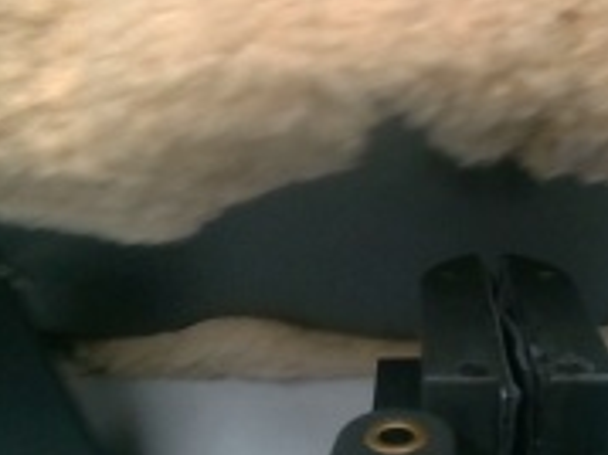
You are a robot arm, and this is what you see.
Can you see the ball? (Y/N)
N.
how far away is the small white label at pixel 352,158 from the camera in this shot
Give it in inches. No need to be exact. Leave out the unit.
Not in frame.
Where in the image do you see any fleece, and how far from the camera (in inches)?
300,83, 3 inches
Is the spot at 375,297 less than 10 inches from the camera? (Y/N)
Y.
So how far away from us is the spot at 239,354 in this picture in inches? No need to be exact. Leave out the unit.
7
